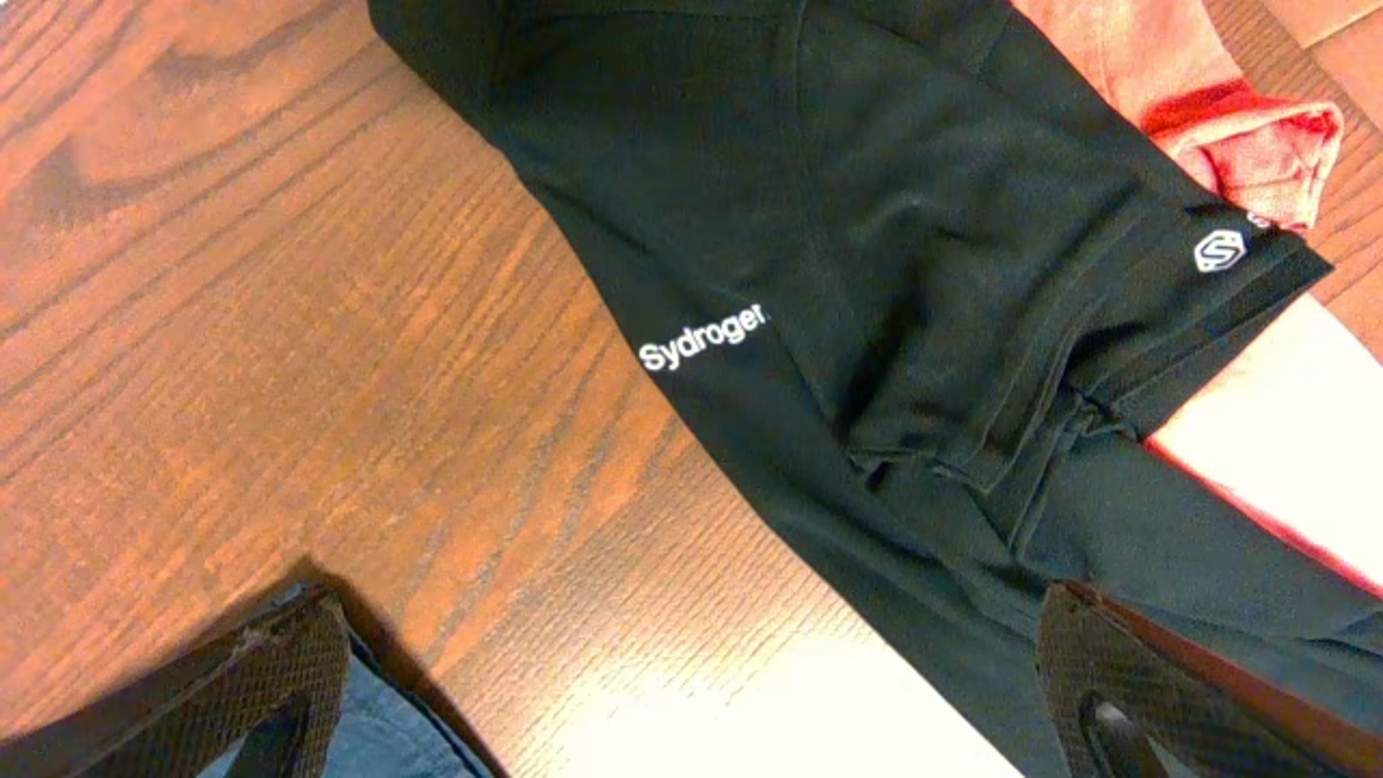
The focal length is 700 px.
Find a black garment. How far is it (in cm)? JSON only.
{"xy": [930, 325], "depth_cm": 29.1}
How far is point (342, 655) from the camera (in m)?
0.099
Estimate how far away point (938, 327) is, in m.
0.291
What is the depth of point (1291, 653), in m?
0.305
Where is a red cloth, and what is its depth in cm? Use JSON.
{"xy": [1265, 141], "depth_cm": 28.9}
